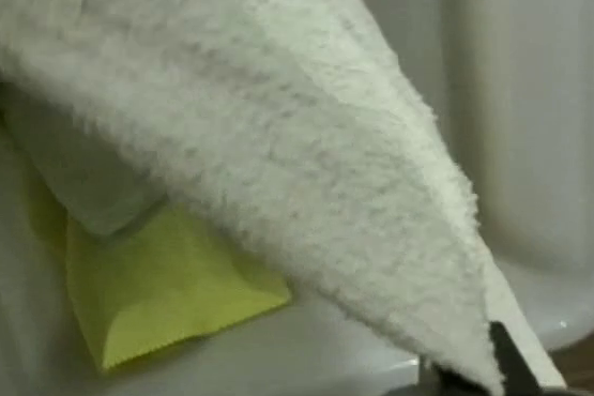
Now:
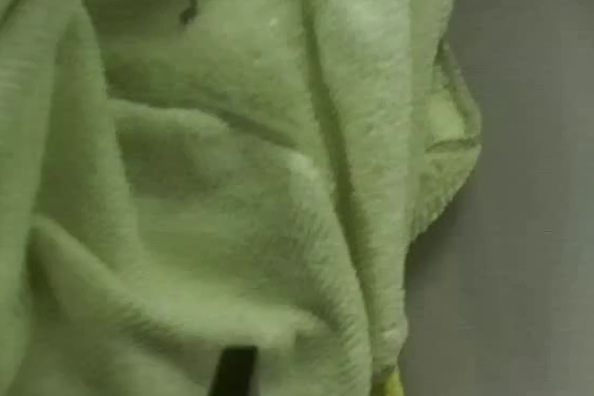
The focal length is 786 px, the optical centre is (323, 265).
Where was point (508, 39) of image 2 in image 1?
out of view
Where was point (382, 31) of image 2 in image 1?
out of view
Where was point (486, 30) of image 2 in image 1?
out of view
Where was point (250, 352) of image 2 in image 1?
on the gripper
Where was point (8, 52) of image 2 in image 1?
out of view
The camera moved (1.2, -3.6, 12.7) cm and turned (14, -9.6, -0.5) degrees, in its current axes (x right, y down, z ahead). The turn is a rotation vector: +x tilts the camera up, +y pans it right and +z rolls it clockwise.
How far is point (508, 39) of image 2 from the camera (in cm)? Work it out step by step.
Match in image 1: out of view, so can't triangulate
Depth by eye: about 23.8 cm
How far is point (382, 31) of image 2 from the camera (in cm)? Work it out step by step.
Match in image 1: out of view, so can't triangulate
Depth by eye: about 19.5 cm
